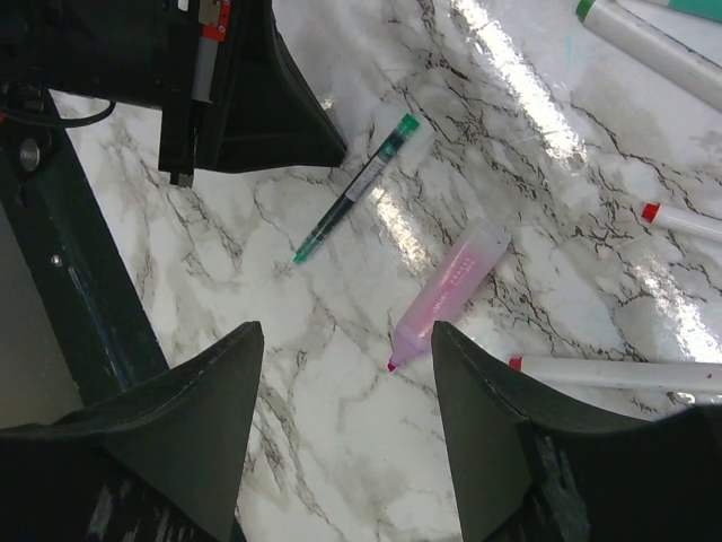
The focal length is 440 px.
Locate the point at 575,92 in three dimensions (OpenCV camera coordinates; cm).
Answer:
(10.4, -8.9, 21.6)

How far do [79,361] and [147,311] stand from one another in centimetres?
10.8

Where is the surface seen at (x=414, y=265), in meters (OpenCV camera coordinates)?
(0.030, -0.004, 0.260)

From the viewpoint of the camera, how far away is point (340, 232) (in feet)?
0.918

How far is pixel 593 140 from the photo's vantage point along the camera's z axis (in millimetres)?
214

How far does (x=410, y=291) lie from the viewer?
0.263 metres

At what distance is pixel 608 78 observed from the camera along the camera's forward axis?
0.686 feet

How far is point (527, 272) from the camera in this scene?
0.764ft

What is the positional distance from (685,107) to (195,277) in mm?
317

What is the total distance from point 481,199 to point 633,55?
0.308 feet

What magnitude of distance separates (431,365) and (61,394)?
376 millimetres

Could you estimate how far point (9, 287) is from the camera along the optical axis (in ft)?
1.471

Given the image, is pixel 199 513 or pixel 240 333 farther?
pixel 240 333

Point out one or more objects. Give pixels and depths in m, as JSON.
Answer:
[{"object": "green pen", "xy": [354, 190], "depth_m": 0.273}]

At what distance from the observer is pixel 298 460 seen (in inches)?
12.18

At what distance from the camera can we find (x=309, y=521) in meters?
0.309

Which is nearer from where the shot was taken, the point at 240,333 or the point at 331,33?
the point at 240,333

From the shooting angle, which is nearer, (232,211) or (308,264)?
(308,264)
